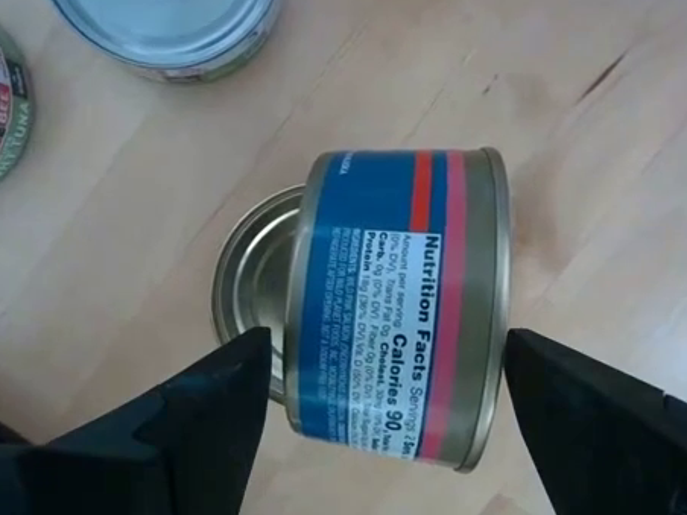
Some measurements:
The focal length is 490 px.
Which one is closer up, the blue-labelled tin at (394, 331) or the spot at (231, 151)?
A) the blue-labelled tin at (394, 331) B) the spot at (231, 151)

A)

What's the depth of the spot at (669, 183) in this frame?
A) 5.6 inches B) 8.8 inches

B)

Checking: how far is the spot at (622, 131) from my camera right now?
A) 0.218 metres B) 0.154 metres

A)

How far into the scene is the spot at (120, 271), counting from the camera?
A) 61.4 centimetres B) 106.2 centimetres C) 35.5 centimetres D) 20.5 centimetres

D)

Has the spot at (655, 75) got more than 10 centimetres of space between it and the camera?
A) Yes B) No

A)

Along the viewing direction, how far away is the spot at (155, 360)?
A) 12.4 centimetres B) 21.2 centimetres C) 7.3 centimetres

B)

